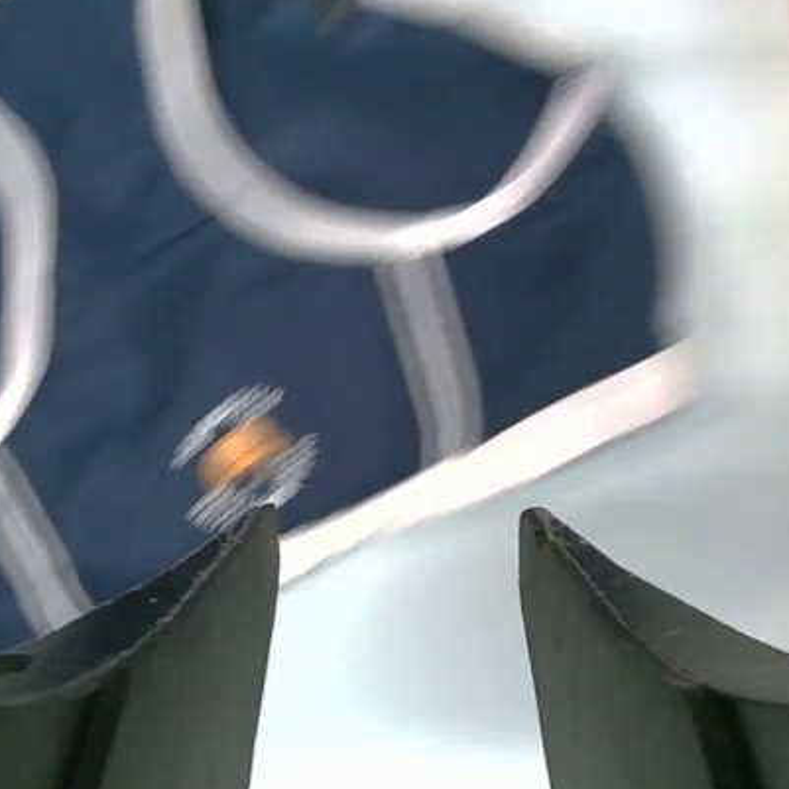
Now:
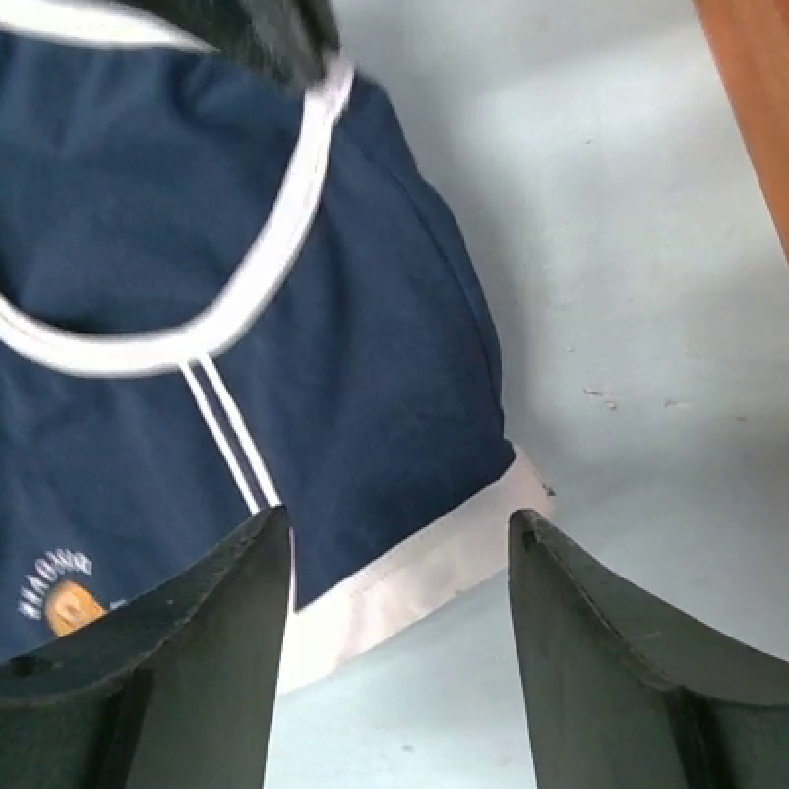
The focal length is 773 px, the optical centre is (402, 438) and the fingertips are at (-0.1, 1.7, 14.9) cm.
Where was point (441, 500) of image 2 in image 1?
[604, 368]
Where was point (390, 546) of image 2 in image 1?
[558, 398]
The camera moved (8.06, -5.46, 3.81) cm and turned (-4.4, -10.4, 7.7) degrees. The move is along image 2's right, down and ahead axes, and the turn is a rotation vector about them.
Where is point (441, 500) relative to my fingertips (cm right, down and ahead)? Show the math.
Match in image 1: (604, 368)
Lens distortion: small
Corrected for the turn = (604, 368) rotated by (4.4, 10.4, -7.7) degrees = (750, 262)
Shift in x = 750 − 441 = 309 px
Pixels from centre = 750 − 402 = 348 px
Depth = (focal length × move right − pixels from centre × move ahead) / shift = (773 × 8.06 − 348 × 3.81) / 309 = (6230.38 − 1325.88) / 309 = 4904.5 / 309 = 15.9 cm
Right of the camera = (x − centre x) × depth / focal length = (441 − 402) × 15.9 / 773 = 0.8 cm
Down from the camera = (y − centre y) × depth / focal length = (500 − 438) × 15.9 / 773 = 1.3 cm
Offset = (right, down, depth) − fingertips = (0.8, 1.3, 15.9) − (-0.1, 1.7, 14.9) = (0.9, -0.4, 1.0) cm
Between the fingers? maybe
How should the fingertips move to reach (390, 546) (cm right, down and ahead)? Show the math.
Match in image 1: (558, 398)
Lens distortion: small
Corrected for the turn = (558, 398) rotated by (4.4, 10.4, -7.7) degrees = (701, 302)
Shift in x = 701 − 390 = 311 px
Pixels from centre = 701 − 402 = 299 px
Depth = (focal length × move right − pixels from centre × move ahead) / shift = (773 × 8.06 − 299 × 3.81) / 311 = (6230.38 − 1139.19) / 311 = 5091.19 / 311 = 16.4 cm
Right of the camera = (x − centre x) × depth / focal length = (390 − 402) × 16.4 / 773 = -0.3 cm
Down from the camera = (y − centre y) × depth / focal length = (546 − 438) × 16.4 / 773 = 2.3 cm
Offset = (right, down, depth) − fingertips = (-0.3, 2.3, 16.4) − (-0.1, 1.7, 14.9) = (-0.2, 0.6, 1.5) cm
Between the fingers? maybe
